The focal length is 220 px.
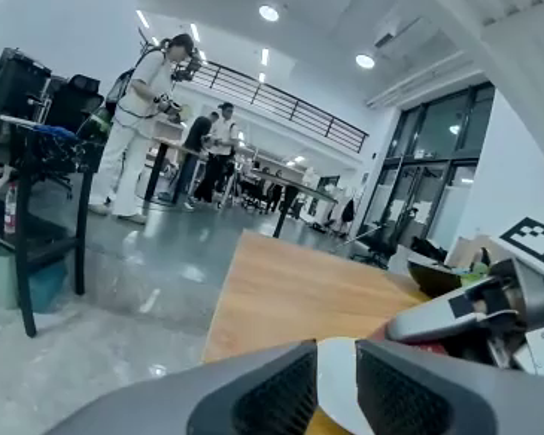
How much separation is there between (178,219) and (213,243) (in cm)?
69.5

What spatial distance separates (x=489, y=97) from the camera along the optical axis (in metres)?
2.990

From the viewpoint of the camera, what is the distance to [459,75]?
3.398 metres

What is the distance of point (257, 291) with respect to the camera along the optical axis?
1.200 feet

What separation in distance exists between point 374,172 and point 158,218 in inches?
214.02

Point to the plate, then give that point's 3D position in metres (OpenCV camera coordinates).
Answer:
(339,394), at (0.051, 0.158, 0.161)

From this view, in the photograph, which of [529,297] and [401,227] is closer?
[529,297]

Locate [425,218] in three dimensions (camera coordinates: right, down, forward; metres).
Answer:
(3.130, -0.013, 3.916)

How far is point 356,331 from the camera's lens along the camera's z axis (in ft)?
1.008

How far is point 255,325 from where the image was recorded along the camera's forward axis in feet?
0.882

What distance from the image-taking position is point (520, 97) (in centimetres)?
117.8

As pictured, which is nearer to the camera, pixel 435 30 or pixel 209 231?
pixel 209 231

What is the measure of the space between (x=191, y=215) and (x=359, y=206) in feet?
14.596

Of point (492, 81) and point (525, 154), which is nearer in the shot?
point (492, 81)

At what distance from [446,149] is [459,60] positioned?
2.065 m

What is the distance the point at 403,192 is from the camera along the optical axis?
4.876m

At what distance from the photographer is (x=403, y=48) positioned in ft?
13.734

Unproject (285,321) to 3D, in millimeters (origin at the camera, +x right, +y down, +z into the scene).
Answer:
(14, 143, 295)
